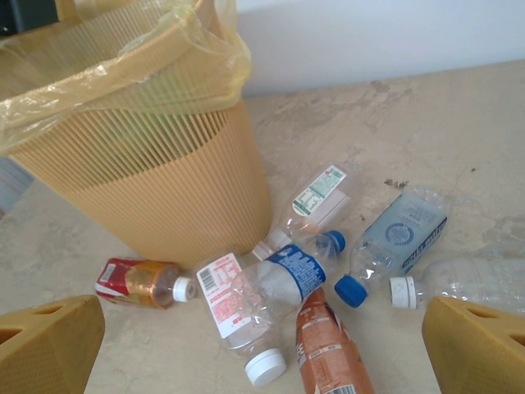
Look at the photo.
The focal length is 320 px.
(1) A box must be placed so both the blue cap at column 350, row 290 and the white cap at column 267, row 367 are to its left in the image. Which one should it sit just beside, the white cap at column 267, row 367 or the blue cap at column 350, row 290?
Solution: The blue cap
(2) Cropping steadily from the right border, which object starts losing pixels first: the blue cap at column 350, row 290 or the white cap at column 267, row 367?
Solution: The blue cap
